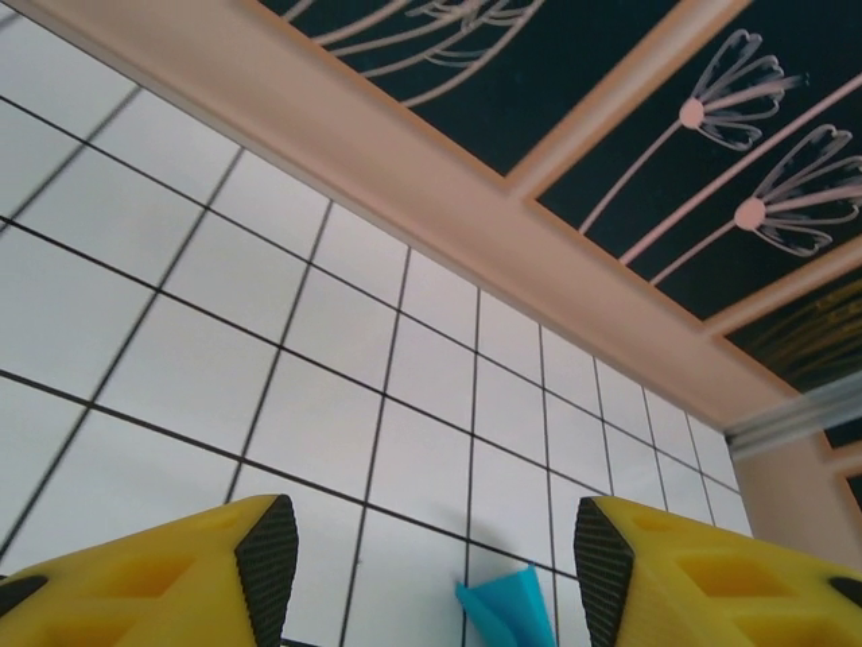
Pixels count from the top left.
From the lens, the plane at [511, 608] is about forty-one centimetres away.
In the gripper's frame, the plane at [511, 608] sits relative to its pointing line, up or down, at thirty centimetres down.
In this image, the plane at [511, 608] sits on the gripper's right.
